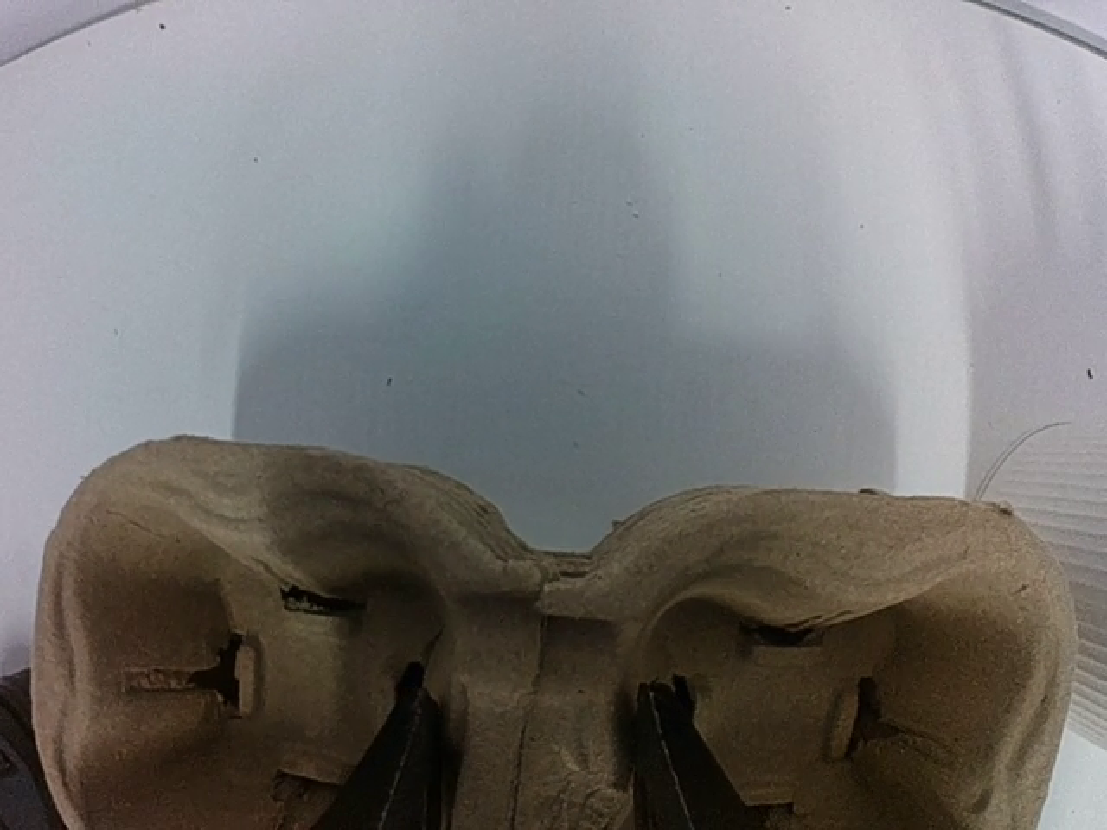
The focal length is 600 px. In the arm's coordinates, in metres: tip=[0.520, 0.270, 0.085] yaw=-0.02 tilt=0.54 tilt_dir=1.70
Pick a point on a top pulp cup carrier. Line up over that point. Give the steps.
Top pulp cup carrier: pixel (537, 606)
Going straight down, the gripper lands at: (537, 719)
Error right in the image ≈ 0.002 m
Error up in the image ≈ 0.023 m
Image right, in the arm's axes = (cos(yaw), sin(yaw)) = (cos(-0.02), sin(-0.02)) = (1.000, -0.020)
Image up, in the arm's axes = (-sin(yaw), cos(yaw)) = (0.020, 1.000)
Move = error right × image right + error up × image up = 0.002 × (1.000, -0.020) + 0.023 × (0.020, 1.000) = (0.002, 0.023) m
Goal = tip + move = (0.520, 0.270) + (0.002, 0.023) = (0.522, 0.293) m
Length of the move = √(0.002² + 0.023²) = 0.023 m
Already lined up (within 0.02 m)? 0.023 ≥ 0.02, so no
